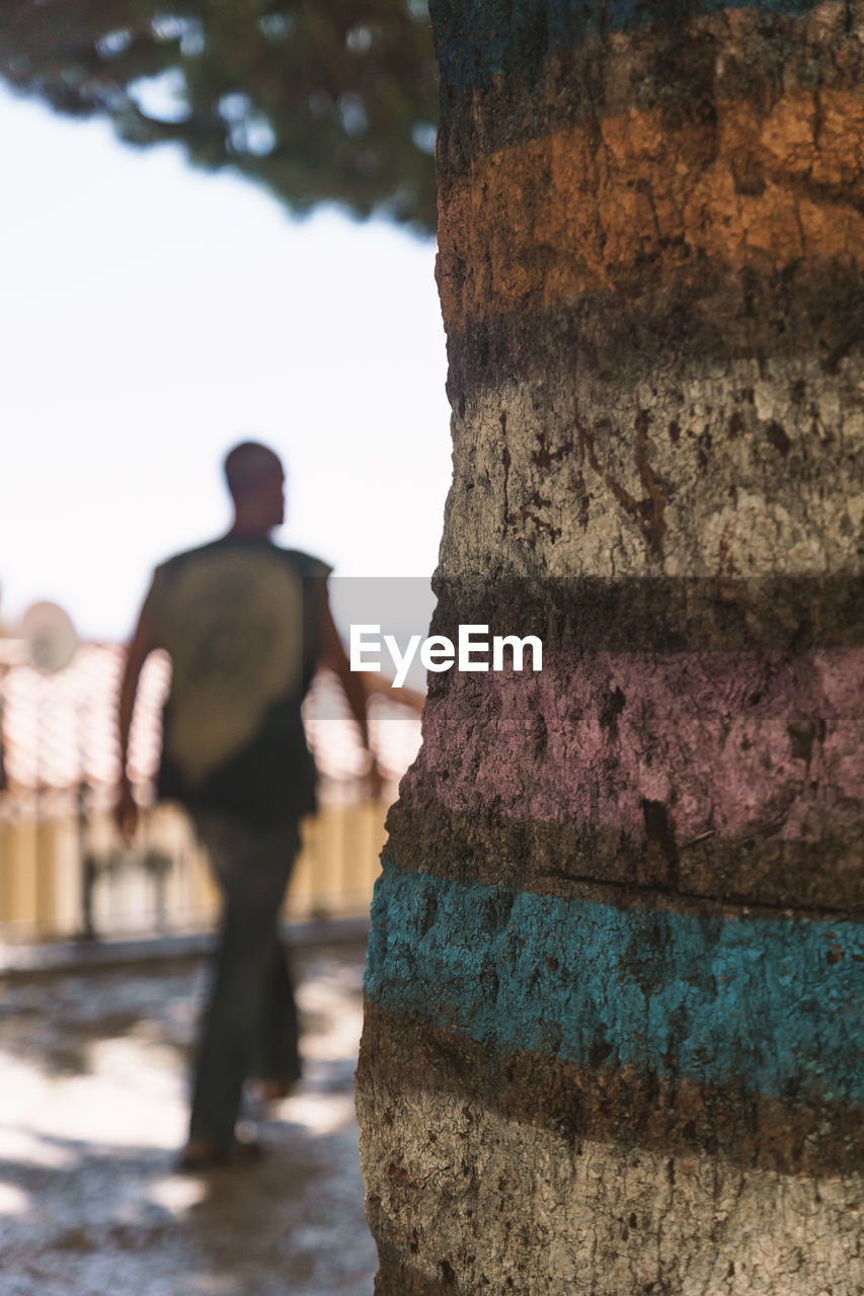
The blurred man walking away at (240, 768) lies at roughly 186.9 in from the camera.
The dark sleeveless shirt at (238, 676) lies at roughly 188.0 in from the camera.
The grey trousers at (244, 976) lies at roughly 187.3 in from the camera.
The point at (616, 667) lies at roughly 109.3 in from the camera.
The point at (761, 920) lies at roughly 105.8 in from the camera.
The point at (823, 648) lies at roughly 106.3 in from the camera.
